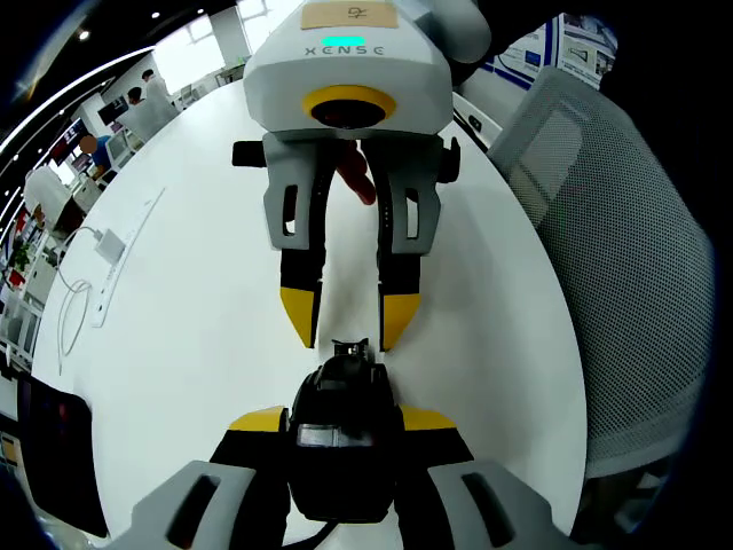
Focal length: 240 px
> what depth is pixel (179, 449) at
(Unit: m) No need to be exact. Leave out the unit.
0.14
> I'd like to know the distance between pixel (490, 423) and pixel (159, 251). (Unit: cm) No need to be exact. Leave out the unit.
41
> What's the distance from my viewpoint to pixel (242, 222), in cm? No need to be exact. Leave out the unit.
25
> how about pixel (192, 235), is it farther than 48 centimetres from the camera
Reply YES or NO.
NO.
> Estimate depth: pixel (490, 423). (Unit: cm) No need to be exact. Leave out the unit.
14
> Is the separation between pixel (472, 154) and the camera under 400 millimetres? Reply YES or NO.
YES.
